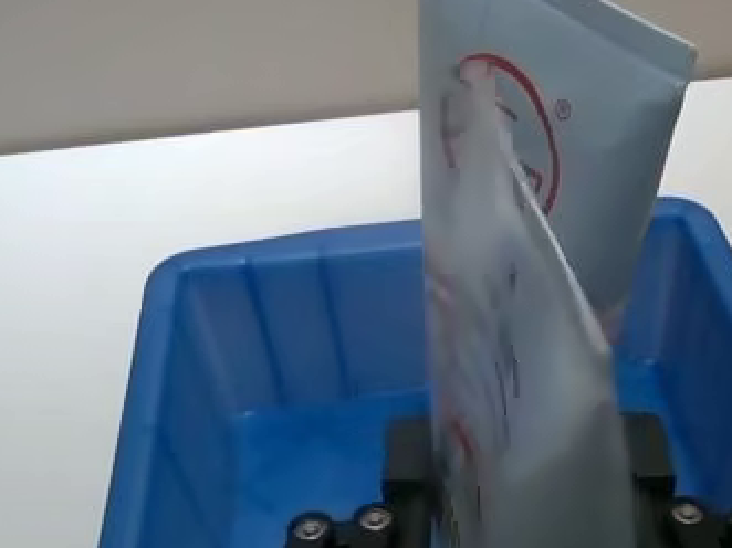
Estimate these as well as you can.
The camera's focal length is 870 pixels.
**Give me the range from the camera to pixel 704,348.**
Around 27cm

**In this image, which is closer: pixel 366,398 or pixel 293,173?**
Pixel 366,398

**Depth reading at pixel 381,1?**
Around 43cm

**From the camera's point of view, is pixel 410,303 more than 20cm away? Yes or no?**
Yes

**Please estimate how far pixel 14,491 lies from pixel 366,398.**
Around 13cm

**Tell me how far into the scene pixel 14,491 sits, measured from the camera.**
Around 31cm

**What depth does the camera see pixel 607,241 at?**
Around 18cm

